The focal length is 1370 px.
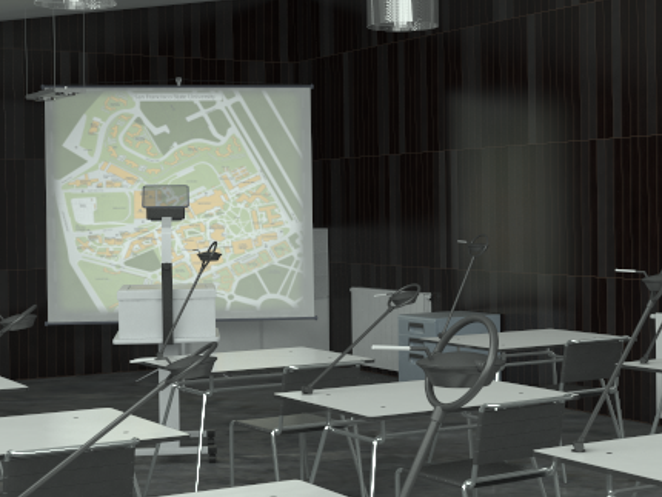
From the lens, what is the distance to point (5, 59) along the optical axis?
1080 cm

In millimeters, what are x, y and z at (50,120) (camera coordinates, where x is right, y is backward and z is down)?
(-2109, -10289, -961)

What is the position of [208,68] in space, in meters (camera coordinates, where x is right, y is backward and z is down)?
(-1.04, -11.67, -1.54)

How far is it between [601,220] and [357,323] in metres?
2.99

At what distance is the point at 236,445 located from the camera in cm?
778

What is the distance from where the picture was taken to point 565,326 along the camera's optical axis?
29.3 ft

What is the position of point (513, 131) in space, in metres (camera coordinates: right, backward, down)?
(1.26, -9.35, -0.81)

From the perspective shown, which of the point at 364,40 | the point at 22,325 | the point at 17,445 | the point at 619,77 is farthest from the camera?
the point at 364,40

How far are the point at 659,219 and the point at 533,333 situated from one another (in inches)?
52.2

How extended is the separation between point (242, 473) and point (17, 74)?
5.05 m

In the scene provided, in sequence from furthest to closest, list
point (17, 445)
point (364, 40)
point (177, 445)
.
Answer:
point (364, 40)
point (177, 445)
point (17, 445)

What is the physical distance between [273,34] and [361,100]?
135 centimetres

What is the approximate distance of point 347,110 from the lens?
37.0 ft

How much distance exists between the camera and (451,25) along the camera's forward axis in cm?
997

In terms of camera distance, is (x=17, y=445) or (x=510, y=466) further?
(x=510, y=466)

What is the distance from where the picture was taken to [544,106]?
9.06 meters

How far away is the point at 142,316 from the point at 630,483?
103 inches

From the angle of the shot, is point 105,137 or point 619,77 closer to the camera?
point 619,77

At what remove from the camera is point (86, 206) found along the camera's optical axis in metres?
10.3

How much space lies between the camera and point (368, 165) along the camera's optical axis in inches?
433

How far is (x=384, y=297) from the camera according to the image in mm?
10712

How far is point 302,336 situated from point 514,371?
257cm

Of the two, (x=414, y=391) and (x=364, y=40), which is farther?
(x=364, y=40)
